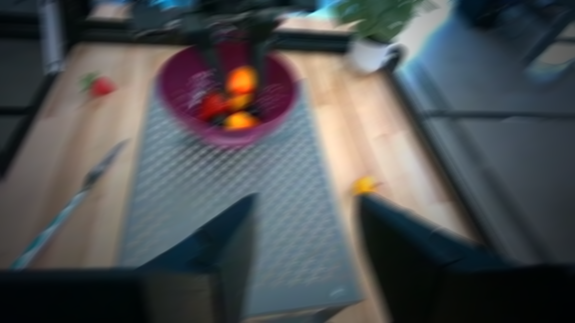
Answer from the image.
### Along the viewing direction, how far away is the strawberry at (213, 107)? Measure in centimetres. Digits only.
34.7

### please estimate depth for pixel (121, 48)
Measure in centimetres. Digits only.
65.5

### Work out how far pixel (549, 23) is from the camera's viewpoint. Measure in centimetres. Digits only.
255.4

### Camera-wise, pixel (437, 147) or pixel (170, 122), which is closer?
pixel (170, 122)

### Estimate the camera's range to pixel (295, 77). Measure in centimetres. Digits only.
33.9

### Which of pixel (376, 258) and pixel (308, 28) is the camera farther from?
pixel (308, 28)

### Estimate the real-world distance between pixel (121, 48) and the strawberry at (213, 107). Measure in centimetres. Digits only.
46.0

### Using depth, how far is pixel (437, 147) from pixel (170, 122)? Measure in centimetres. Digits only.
49.5

